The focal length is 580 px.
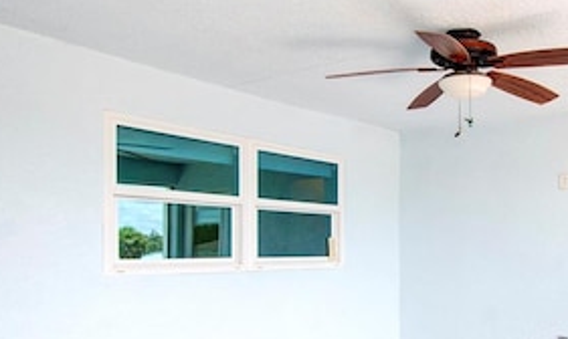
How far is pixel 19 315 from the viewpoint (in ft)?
11.2

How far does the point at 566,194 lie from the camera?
4.41m

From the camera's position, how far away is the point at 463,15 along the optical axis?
2715mm

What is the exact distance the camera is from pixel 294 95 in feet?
14.9

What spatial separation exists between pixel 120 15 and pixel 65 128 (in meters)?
0.83

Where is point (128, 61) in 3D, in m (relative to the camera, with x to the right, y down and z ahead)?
(-0.89, -0.63, 3.93)

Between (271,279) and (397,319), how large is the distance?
1.63 m

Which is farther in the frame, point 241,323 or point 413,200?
point 413,200

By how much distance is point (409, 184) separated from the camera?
5.61 meters

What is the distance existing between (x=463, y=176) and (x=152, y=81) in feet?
9.00

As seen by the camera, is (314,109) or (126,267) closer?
(126,267)

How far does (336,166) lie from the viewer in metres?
5.19

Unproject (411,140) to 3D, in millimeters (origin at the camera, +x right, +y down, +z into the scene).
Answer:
(1257, -287, 5637)

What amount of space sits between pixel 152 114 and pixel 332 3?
1.68 m

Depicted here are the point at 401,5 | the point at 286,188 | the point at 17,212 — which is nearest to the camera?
the point at 401,5

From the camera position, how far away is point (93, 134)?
12.4 ft

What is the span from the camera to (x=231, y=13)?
3.03m

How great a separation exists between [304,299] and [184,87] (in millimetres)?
1862

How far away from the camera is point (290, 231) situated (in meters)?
4.82

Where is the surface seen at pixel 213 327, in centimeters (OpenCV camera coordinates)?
(-46, 111, 419)

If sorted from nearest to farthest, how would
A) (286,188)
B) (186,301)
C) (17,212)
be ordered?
(17,212) → (186,301) → (286,188)

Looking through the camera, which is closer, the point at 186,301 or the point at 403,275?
the point at 186,301

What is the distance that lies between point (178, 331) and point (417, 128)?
2.79 meters
